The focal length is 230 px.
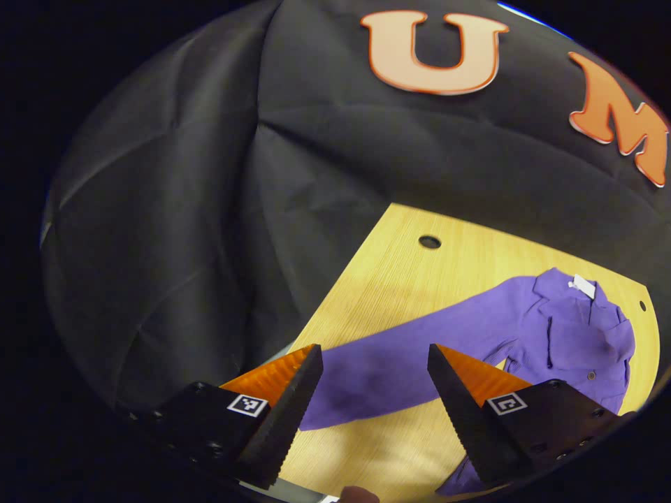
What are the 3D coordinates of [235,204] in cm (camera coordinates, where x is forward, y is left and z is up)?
(63.3, 31.5, 16.4)

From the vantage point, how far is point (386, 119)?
44.0cm

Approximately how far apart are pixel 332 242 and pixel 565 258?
80.0 cm

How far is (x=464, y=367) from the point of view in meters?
0.098

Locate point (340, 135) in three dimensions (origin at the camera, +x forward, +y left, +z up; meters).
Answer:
(0.534, -0.001, 0.355)

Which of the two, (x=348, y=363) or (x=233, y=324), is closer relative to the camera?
(x=348, y=363)

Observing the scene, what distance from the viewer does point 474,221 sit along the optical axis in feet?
1.820

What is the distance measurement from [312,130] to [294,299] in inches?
28.40

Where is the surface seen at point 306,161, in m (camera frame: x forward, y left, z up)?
(0.637, 0.099, 0.314)

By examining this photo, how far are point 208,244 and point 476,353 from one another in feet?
2.288

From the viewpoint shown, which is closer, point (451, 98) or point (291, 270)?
point (451, 98)

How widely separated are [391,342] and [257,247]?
60.2cm

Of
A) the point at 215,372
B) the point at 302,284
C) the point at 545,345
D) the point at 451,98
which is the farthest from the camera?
the point at 302,284

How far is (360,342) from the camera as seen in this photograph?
0.305 metres

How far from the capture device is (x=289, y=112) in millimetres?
521

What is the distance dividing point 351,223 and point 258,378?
683 mm

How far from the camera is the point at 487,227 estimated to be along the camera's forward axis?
1.766 feet

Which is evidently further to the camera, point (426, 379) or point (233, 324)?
point (233, 324)

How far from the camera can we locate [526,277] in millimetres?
371

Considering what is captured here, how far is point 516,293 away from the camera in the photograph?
0.344 m

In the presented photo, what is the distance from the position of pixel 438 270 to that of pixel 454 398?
1.275 ft

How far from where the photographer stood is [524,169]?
0.346 metres

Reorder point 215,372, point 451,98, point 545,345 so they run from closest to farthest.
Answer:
point 545,345, point 451,98, point 215,372
